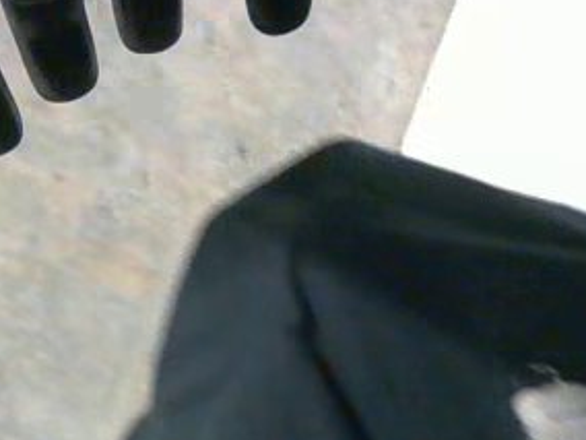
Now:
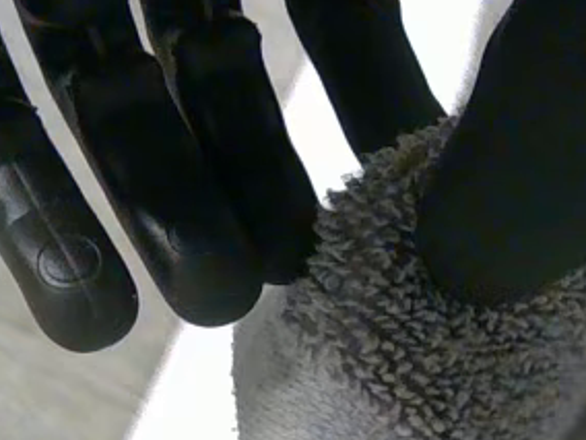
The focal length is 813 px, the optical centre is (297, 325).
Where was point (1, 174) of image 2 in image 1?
moved
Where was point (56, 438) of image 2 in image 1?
out of view
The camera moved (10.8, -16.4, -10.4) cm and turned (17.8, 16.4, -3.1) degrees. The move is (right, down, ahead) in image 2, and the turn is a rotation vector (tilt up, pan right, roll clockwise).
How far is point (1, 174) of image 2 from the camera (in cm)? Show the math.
In image 1: it moved, so can't triangulate
Estimated depth ≈ 12.2 cm
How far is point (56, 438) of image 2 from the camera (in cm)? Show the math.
In image 1: out of view, so can't triangulate
Estimated depth ≈ 67.0 cm
